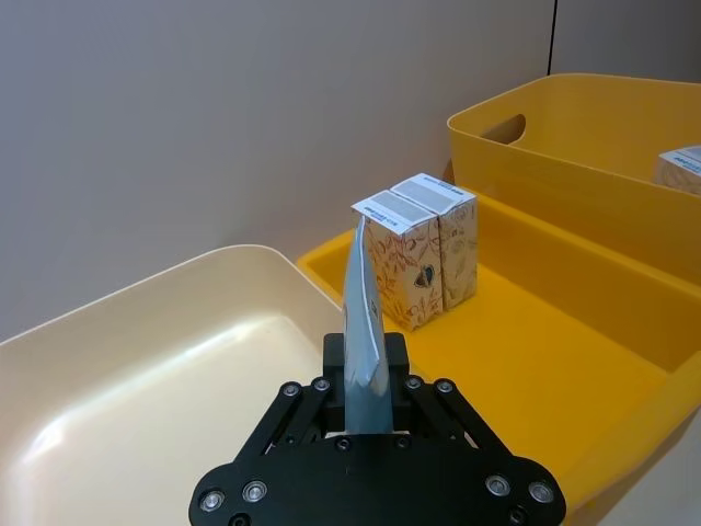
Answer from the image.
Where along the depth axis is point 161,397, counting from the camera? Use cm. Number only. 34.0
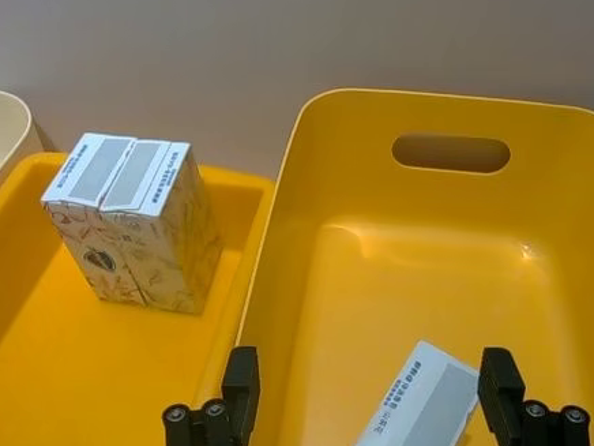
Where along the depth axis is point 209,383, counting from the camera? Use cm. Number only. 26.2
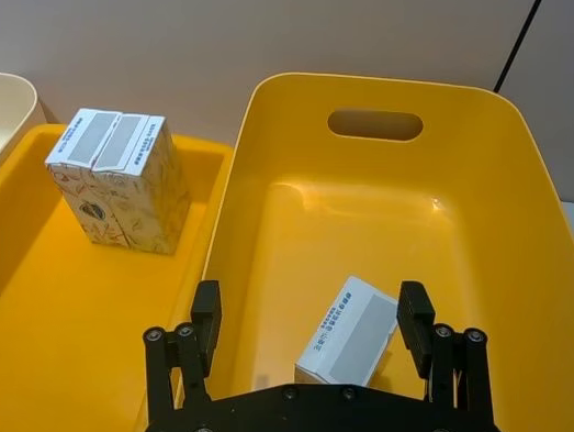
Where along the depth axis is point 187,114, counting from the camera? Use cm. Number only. 40.3
